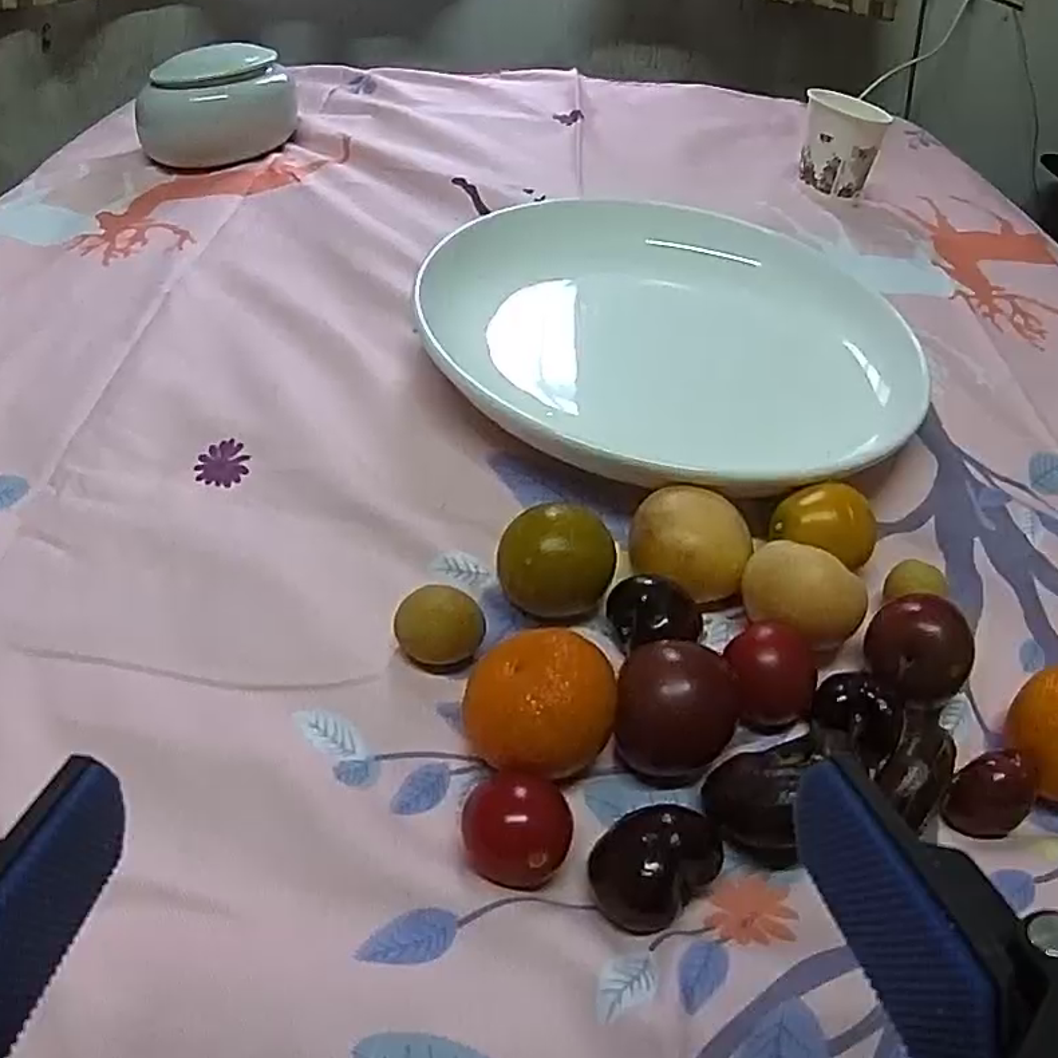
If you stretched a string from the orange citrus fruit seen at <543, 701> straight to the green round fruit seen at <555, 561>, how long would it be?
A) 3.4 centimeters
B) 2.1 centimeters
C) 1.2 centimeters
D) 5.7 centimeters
D) 5.7 centimeters
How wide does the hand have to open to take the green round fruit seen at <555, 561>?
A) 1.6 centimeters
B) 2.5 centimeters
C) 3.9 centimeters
C) 3.9 centimeters
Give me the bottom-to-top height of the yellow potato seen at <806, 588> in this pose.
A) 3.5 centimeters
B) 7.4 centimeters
A) 3.5 centimeters
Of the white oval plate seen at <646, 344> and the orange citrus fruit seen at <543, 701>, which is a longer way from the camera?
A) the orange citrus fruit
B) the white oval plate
B) the white oval plate
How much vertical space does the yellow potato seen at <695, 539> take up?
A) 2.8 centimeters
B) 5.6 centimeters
A) 2.8 centimeters
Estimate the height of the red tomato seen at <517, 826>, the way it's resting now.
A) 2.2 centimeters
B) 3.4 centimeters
A) 2.2 centimeters
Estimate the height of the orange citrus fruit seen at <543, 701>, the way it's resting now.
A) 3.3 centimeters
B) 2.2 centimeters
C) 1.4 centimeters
A) 3.3 centimeters
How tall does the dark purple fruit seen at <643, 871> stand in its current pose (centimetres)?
2.4 centimeters
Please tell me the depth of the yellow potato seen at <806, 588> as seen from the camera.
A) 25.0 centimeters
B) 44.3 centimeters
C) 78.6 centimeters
A) 25.0 centimeters
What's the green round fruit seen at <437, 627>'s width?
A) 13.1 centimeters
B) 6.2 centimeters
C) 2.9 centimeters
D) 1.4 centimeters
C) 2.9 centimeters
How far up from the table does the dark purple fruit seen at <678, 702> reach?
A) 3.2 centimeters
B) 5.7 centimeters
A) 3.2 centimeters
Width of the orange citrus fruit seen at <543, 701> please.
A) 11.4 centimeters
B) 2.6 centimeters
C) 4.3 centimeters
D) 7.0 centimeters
C) 4.3 centimeters
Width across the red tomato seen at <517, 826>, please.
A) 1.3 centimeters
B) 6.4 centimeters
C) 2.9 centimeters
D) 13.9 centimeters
C) 2.9 centimeters
